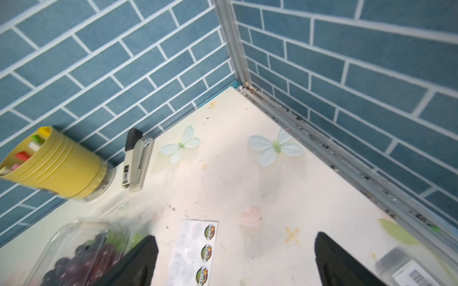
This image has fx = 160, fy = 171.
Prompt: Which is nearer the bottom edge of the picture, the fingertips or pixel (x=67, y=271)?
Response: Pixel (x=67, y=271).

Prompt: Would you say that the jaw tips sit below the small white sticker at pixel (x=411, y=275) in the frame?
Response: No.

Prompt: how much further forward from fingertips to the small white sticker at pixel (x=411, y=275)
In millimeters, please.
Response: 43 mm.

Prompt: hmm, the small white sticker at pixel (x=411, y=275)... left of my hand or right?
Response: Right.

